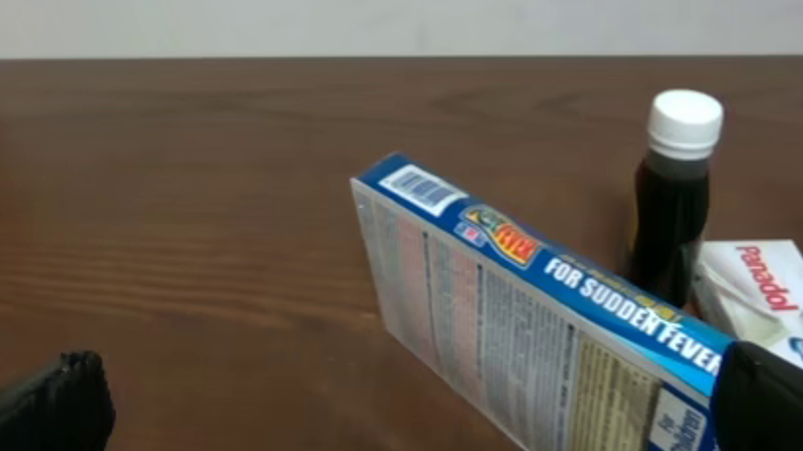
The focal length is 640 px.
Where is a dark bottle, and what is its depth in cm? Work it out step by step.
Position in the image: (686, 120)
Edge pixels: (635, 191), (707, 202)
Apparent size = √((707 - 635)² + (202 - 191)²) = 73 px
Real size ≈ 3.2 cm
Distance from the camera = focal length × real size / apparent size = 640 × 3.2 / 73 = 28.1 cm
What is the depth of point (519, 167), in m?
0.446
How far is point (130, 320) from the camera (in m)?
0.340
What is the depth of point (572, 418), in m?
0.223
